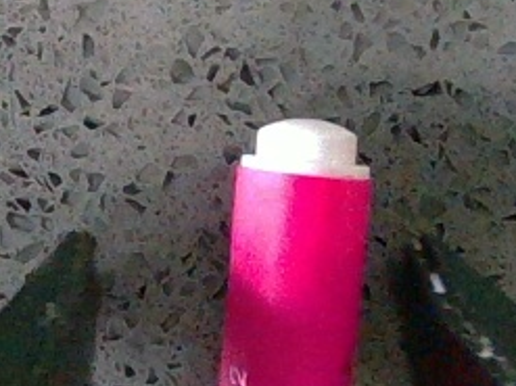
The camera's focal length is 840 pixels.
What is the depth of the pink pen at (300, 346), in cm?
9.0
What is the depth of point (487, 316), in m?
0.082
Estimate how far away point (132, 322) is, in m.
0.101
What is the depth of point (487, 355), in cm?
7.6
